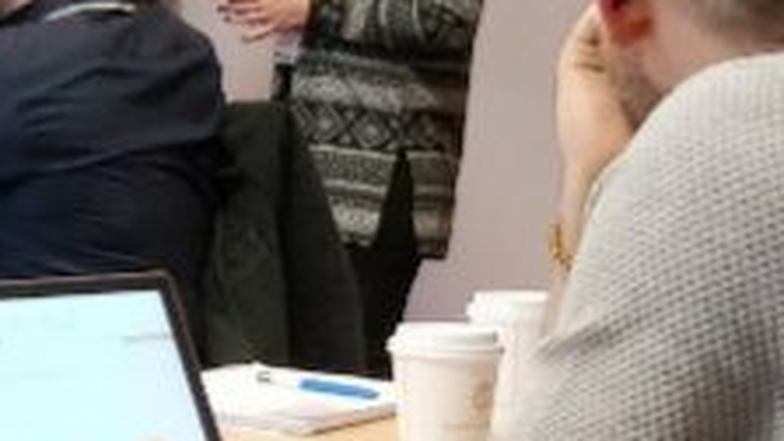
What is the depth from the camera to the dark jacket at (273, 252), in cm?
275.8
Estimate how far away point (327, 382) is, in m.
2.41
